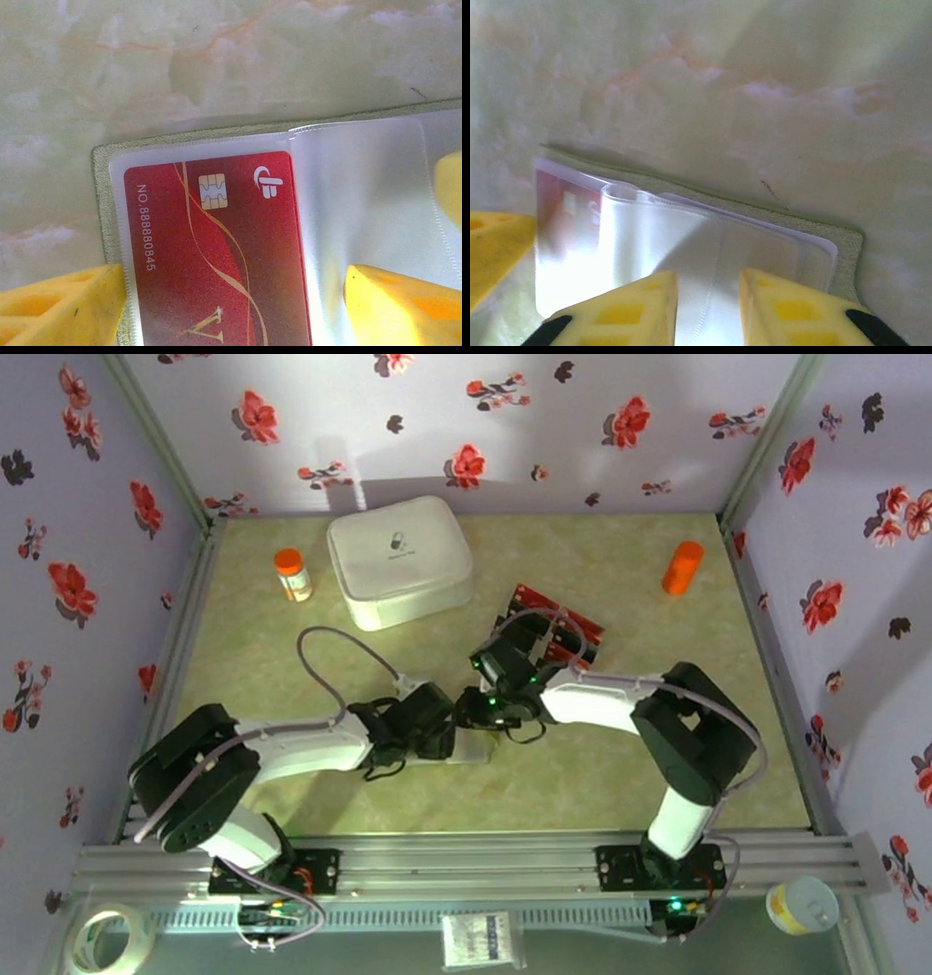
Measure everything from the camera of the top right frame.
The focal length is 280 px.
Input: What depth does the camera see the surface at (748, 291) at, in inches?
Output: about 3.0 in
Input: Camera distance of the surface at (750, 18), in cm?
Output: about 9.0 cm
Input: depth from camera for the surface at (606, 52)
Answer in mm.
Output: about 122 mm
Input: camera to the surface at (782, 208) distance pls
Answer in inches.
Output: about 3.7 in
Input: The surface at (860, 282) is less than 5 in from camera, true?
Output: yes
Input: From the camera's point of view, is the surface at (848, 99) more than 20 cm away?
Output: no
